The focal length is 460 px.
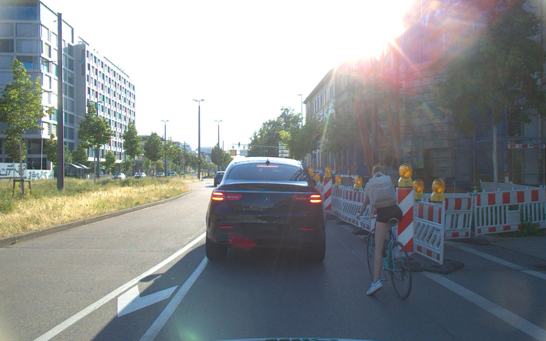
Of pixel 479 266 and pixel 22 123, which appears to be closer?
pixel 479 266

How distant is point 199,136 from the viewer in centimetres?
7343

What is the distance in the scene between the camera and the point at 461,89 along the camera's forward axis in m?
11.8

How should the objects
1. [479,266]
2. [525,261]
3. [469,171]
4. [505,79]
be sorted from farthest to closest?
[469,171] > [505,79] > [525,261] > [479,266]

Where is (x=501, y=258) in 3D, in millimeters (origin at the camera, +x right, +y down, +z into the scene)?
(4148, 1599, 8511)

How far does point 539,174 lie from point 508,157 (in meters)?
1.93

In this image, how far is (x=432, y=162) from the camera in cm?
1641

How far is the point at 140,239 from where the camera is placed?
32.6 feet

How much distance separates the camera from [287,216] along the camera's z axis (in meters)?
7.01

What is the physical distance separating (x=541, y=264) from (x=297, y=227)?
4.51 metres

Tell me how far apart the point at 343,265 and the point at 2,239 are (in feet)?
21.1

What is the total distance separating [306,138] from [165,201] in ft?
82.2

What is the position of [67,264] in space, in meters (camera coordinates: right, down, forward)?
(-3.33, 1.47, 7.30)

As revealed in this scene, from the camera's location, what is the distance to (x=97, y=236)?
10.3m

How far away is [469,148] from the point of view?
58.2 ft

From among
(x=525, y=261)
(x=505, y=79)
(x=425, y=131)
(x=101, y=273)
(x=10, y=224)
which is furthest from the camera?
(x=425, y=131)

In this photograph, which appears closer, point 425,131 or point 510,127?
point 425,131

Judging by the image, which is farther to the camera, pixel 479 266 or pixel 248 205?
pixel 479 266

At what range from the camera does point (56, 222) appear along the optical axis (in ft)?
37.2

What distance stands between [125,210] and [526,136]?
13546 mm

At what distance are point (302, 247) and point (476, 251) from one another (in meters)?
3.71

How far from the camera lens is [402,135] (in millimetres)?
17165

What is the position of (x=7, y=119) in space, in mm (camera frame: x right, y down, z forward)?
(-11723, -2007, 19911)
